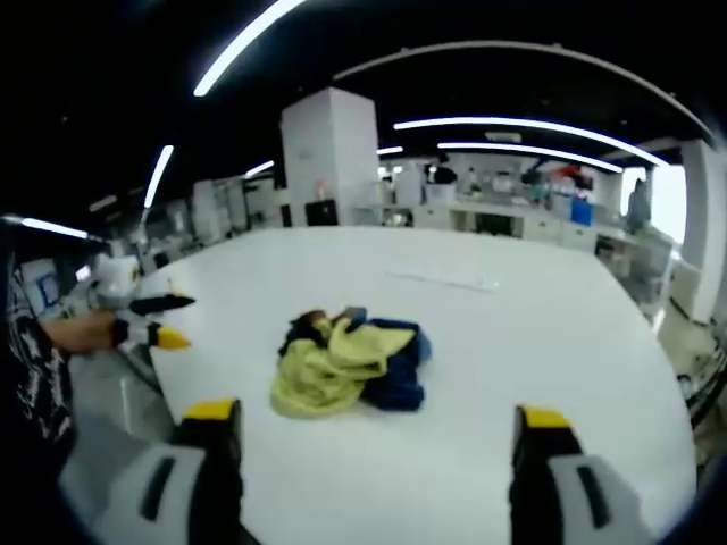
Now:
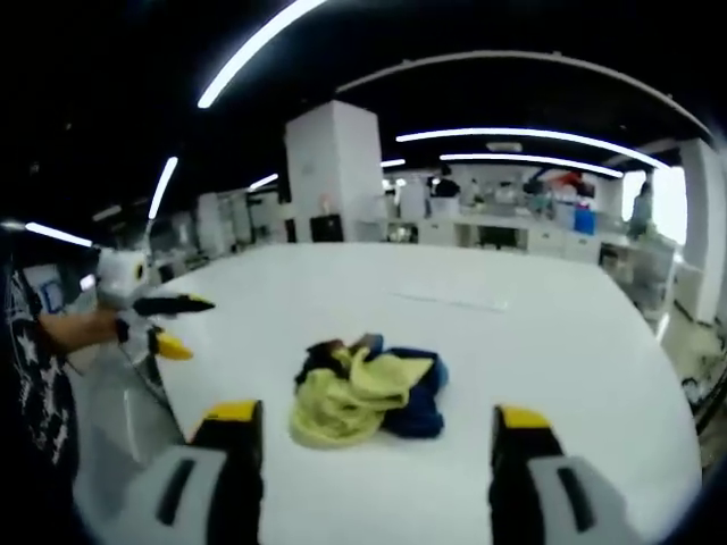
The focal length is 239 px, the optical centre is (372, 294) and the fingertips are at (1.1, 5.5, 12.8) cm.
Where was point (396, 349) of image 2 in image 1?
[376, 320]
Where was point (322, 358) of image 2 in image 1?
[304, 329]
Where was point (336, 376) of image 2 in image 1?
[317, 346]
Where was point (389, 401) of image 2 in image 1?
[367, 370]
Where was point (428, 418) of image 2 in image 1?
[408, 389]
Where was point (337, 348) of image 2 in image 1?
[318, 318]
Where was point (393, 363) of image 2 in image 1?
[373, 333]
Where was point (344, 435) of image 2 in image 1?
[323, 404]
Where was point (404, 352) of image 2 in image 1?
[385, 323]
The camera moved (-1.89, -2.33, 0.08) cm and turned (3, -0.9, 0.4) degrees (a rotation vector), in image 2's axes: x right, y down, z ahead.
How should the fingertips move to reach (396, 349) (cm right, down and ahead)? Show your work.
Match in image 1: (376, 320)
Lens distortion: too large to triangulate
Depth by eye ≈ 31.0 cm
Right of the camera ≈ 3.1 cm
Down from the camera ≈ 7.3 cm
Offset = (right, down, depth) - fingertips = (3.1, 7.3, 31.0) - (1.1, 5.5, 12.8) = (2.0, 1.8, 18.2) cm
If I closed now, would that point be between the fingertips? no
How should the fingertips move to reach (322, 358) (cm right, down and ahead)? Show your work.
Match in image 1: (304, 329)
Lens distortion: too large to triangulate
Depth by eye ≈ 31.8 cm
Right of the camera ≈ -7.0 cm
Down from the camera ≈ 8.8 cm
Offset = (right, down, depth) - fingertips = (-7.0, 8.8, 31.8) - (1.1, 5.5, 12.8) = (-8.1, 3.3, 19.0) cm
If I closed now, would that point be between the fingertips? no
